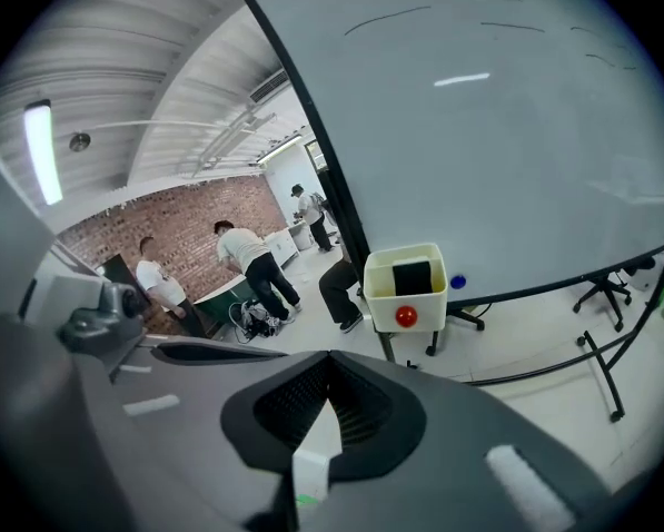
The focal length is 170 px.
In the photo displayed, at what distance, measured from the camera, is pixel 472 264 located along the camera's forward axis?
0.259 metres

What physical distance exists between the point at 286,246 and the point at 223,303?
72.66 inches

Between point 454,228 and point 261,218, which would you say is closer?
point 454,228

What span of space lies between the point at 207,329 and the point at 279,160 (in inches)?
166.34

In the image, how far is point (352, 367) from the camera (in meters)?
0.079

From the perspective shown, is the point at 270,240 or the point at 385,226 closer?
the point at 385,226

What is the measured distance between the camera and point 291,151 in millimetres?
3643

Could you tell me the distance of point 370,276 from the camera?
0.271 meters

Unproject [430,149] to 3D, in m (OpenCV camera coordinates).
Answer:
(0.143, -0.168, 0.195)

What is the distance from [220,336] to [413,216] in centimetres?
314.3

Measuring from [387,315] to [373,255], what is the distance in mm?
113

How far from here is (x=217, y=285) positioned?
3267mm

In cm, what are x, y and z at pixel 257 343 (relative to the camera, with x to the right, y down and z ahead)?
(-87.5, 91.1, 176.7)

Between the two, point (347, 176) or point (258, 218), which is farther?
point (258, 218)

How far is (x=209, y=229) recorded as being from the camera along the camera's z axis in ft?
10.674

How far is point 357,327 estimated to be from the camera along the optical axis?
1.320 meters

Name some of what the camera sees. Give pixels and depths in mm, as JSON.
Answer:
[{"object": "blue magnet", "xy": [457, 283], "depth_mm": 283}]

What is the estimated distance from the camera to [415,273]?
21.9 centimetres
